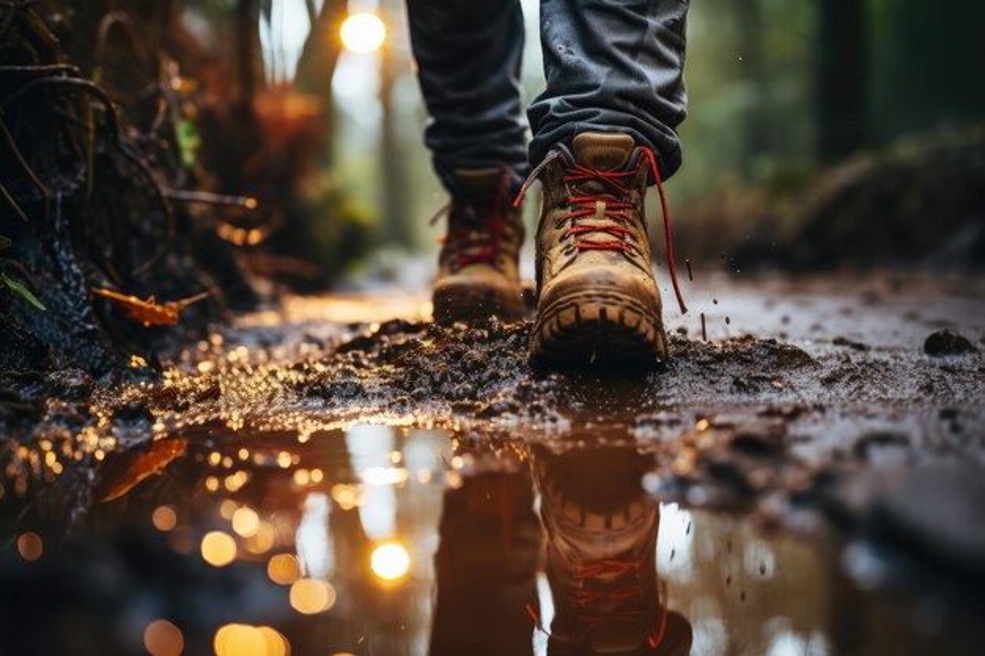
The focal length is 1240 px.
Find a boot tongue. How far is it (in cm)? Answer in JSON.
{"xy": [603, 150], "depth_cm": 110.3}
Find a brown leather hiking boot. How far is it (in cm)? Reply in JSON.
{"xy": [597, 255], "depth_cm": 106.5}
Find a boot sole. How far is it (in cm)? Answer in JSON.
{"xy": [598, 331], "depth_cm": 101.5}
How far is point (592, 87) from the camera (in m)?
1.112
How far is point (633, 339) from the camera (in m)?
1.025
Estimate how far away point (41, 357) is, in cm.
106.2
